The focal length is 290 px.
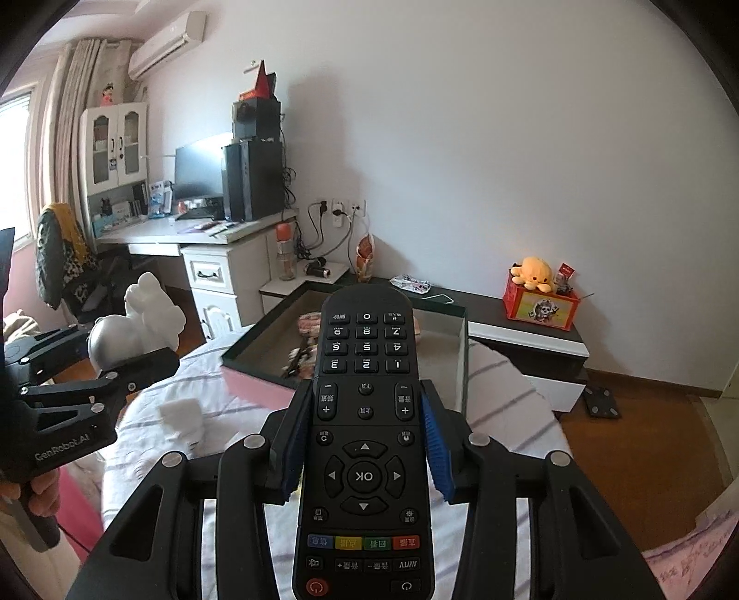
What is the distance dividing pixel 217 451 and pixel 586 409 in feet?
5.30

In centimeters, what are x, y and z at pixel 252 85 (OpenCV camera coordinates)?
(-52.1, -108.9, 93.5)

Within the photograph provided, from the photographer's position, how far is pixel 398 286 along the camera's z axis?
1292 millimetres

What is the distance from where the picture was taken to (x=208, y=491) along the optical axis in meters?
0.06

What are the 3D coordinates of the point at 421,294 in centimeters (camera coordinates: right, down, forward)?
(25.9, -9.8, 124.4)

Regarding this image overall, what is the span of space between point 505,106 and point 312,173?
3.153 feet

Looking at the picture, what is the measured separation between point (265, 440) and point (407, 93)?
135.6cm

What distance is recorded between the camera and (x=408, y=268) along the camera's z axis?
4.417 ft

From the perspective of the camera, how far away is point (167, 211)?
155.9cm

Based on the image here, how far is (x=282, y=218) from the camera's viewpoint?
1.25 m

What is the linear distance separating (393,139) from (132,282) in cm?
174.9

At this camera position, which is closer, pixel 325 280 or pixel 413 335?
pixel 413 335

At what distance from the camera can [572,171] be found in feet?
2.89

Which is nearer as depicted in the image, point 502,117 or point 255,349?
point 255,349

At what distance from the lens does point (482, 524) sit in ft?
0.15

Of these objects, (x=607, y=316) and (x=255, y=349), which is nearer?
(x=255, y=349)

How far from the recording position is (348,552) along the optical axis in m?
0.06
